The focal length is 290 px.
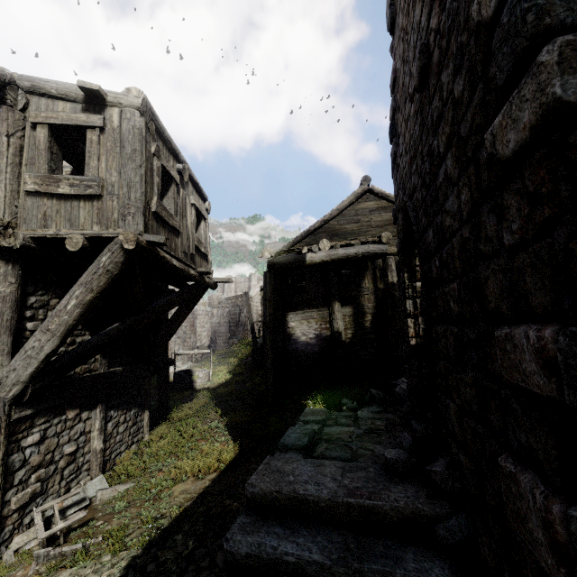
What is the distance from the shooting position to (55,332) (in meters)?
4.73

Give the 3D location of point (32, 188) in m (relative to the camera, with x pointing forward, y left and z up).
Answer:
(5.07, 4.49, 1.75)

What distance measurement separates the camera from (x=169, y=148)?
6805 millimetres

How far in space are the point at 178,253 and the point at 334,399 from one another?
667 centimetres

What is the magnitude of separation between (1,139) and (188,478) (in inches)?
293

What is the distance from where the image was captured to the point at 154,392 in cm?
1761

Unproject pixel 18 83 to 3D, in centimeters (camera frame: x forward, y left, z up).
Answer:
(536, 502, 381)

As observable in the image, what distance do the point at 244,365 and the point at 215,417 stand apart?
9191 mm

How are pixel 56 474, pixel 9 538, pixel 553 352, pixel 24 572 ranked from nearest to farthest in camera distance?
pixel 553 352 → pixel 24 572 → pixel 9 538 → pixel 56 474

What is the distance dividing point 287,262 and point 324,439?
22.6 ft

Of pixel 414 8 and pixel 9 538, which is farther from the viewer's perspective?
pixel 9 538

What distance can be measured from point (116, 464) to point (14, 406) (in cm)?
385

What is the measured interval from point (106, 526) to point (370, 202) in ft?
43.7

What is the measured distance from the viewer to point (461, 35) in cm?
230

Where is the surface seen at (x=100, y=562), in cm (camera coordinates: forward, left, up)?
(428, 279, -406)

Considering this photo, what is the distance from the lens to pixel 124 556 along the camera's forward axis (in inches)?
170

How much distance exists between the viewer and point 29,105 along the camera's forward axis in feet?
17.7

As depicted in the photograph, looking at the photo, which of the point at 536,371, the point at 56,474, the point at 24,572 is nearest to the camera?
the point at 536,371

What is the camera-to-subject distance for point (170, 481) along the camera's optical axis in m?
6.31

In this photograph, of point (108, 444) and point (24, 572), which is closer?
point (24, 572)

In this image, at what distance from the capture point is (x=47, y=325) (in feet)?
15.5

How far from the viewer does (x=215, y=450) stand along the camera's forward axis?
23.3ft
